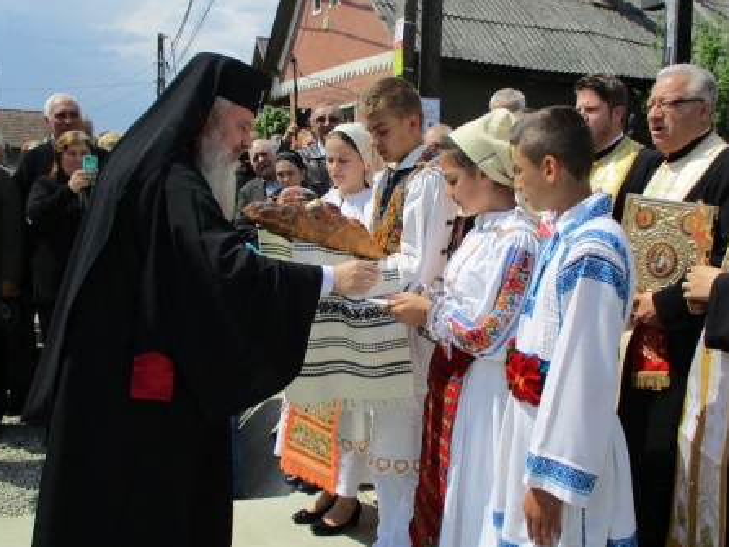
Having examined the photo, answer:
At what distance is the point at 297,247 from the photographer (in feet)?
11.3

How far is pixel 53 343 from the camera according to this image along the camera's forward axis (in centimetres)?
268

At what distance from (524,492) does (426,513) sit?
0.84 metres

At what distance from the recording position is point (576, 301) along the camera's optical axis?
220 cm

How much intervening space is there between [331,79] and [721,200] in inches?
790

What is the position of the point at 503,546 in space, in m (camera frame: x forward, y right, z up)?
(2.42, 0.41, -0.81)

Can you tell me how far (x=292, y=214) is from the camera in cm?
323

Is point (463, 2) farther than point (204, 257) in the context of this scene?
Yes

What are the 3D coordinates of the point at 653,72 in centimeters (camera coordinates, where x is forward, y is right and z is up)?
(1819, 650, 452)

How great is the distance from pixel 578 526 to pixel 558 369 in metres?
0.45

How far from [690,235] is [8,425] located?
5.39 m

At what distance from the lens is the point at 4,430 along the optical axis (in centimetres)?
626

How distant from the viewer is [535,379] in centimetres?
237

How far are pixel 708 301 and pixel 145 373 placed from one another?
1815mm

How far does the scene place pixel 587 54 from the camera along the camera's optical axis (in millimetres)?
18061

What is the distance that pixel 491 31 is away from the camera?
694 inches

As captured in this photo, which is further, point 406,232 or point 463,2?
point 463,2

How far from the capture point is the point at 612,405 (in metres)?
2.22

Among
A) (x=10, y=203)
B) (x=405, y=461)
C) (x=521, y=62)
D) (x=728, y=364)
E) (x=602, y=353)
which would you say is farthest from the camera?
(x=521, y=62)

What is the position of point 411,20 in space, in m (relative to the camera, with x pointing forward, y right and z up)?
(10.23, 0.59, 3.17)

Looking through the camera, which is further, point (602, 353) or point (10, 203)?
point (10, 203)

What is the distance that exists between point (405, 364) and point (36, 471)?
123 inches

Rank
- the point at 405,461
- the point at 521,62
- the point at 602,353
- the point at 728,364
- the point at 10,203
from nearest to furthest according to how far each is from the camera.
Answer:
1. the point at 602,353
2. the point at 728,364
3. the point at 405,461
4. the point at 10,203
5. the point at 521,62
